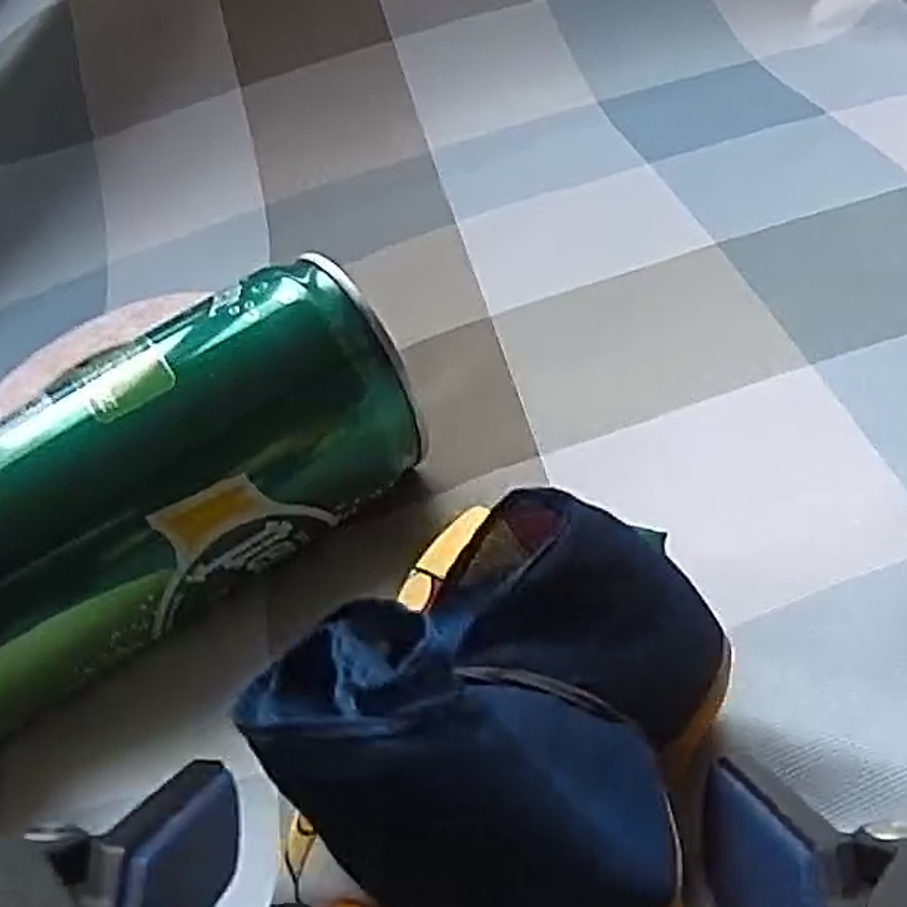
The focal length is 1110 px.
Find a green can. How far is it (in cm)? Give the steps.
Position in the image: (172, 469)
Edges: (13, 415), (155, 641)
Apparent size = √((155 − 13)² + (641 − 415)²) = 267 px
Real size ≈ 5.2 cm
Depth = focal length × real size ÷ apparent size = 1110 × 5.2 ÷ 267 = 21.6 cm
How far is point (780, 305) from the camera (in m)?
0.250
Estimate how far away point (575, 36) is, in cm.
39.1
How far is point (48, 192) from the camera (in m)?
0.393
